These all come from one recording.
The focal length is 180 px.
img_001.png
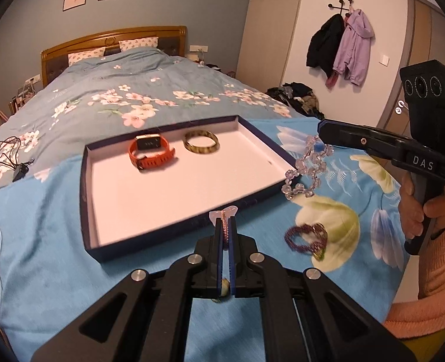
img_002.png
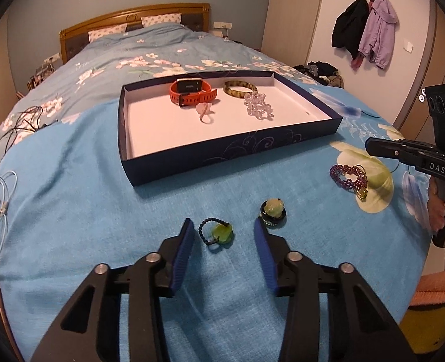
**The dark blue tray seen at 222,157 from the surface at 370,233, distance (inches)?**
Roughly 7.0 inches.

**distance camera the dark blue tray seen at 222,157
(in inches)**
About 6.9 inches.

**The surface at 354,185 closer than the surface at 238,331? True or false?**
False

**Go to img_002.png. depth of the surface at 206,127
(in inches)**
Roughly 8.5 inches from the viewpoint.

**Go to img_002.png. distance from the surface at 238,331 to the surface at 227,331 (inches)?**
approx 0.3 inches

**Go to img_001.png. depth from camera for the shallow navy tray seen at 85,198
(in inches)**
About 6.7 inches from the camera.

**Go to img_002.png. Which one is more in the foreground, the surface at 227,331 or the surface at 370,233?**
The surface at 227,331 is in front.

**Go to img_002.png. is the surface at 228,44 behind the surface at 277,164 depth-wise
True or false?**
True

